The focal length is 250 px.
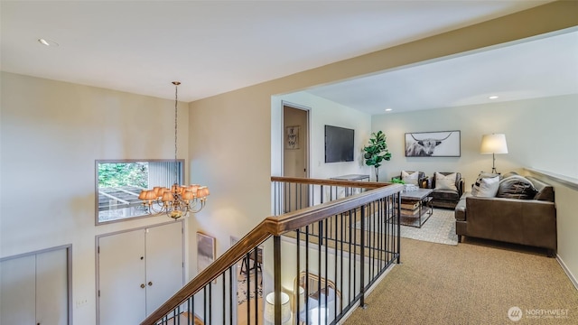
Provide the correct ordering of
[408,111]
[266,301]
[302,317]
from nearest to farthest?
[266,301], [302,317], [408,111]

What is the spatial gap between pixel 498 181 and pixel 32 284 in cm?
698

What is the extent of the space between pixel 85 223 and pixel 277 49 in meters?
4.15

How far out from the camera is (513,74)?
3.86m

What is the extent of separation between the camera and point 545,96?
528 centimetres

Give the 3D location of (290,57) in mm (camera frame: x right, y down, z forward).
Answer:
(16, -1257, 2932)

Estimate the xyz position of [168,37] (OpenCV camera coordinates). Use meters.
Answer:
(-1.21, -1.25, 2.46)

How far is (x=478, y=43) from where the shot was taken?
2.20 meters

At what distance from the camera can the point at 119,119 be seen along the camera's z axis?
4379mm

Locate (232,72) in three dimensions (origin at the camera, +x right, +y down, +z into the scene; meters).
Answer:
(-0.80, -1.28, 3.48)

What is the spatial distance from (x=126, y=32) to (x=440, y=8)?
278cm

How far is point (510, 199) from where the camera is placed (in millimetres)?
3367

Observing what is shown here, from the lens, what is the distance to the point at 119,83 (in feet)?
13.0

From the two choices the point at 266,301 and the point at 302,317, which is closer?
the point at 266,301

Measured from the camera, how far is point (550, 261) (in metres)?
2.90

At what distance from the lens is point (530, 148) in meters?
5.50

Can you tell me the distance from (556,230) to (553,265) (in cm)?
45

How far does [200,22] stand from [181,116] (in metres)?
3.45

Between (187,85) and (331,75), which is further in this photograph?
(187,85)

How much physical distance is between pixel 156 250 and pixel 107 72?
3329 millimetres

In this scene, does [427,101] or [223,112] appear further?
[427,101]

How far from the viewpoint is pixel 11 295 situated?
11.3 ft

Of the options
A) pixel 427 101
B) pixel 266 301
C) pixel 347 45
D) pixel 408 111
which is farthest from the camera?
pixel 408 111
